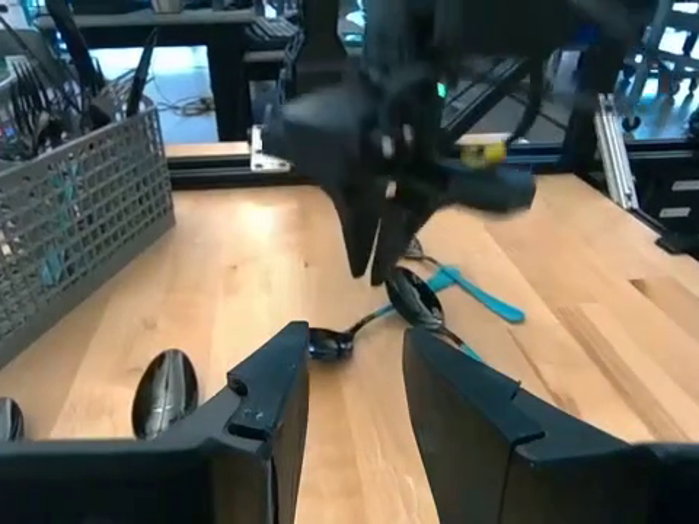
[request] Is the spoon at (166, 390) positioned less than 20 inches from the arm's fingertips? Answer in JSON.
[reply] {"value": true}
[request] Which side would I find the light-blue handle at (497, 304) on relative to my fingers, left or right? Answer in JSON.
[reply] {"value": "right"}
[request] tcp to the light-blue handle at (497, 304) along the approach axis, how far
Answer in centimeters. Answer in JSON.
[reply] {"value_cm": 26.9}
